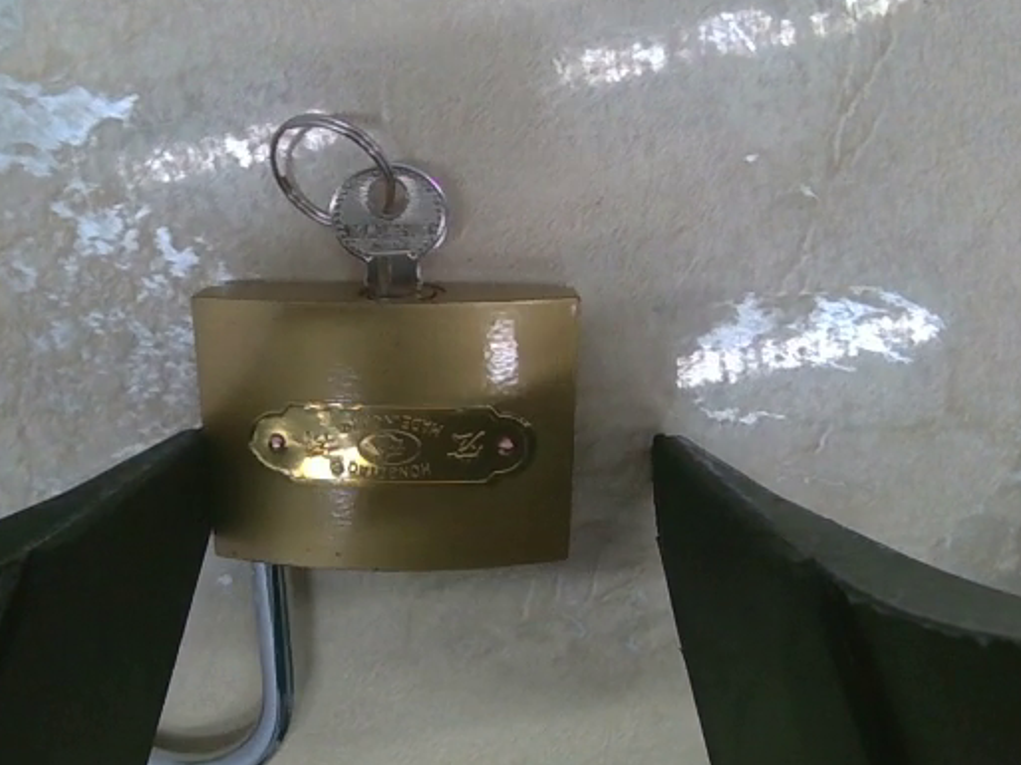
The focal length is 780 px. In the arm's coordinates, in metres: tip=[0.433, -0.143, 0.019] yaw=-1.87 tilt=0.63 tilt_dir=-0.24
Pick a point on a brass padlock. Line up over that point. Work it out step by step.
Brass padlock: at (390, 418)
Spot straight below the gripper: (432, 453)
Error right in the image: about -0.007 m
Error up in the image: about 0.012 m
Image right, in the arm's axes = (cos(yaw), sin(yaw)) = (cos(-1.87), sin(-1.87)) = (-0.295, -0.956)
Image up, in the arm's axes = (-sin(yaw), cos(yaw)) = (0.956, -0.295)
Move = error right * image right + error up * image up = -0.007 * (-0.295, -0.956) + 0.012 * (0.956, -0.295) = (0.014, 0.003) m
Target = tip + move = (0.433, -0.143) + (0.014, 0.003) = (0.447, -0.140) m
Length of the move = sqrt(0.014^2 + 0.003^2) = 0.014 m
Lined up to begin with (within 0.02 m)? 0.014 < 0.02, so yes
